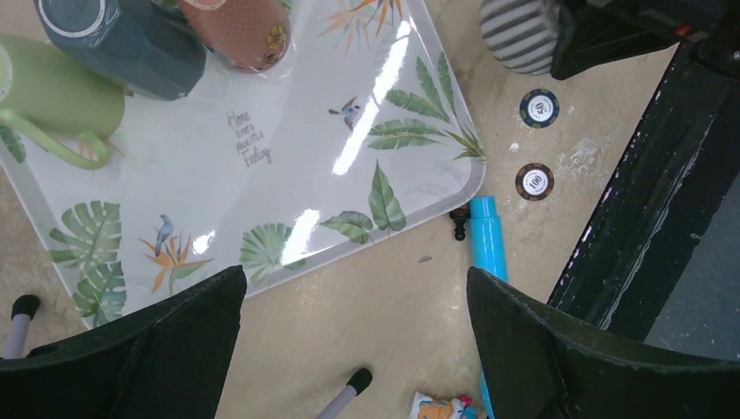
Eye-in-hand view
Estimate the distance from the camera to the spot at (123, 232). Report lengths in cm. The spot at (123, 232) sits about 39 centimeters away.
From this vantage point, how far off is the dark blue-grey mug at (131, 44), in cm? 28 centimeters, roughly.
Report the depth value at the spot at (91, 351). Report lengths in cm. The depth is 7 centimeters.
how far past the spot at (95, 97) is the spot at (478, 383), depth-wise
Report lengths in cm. Close to 7 centimeters.
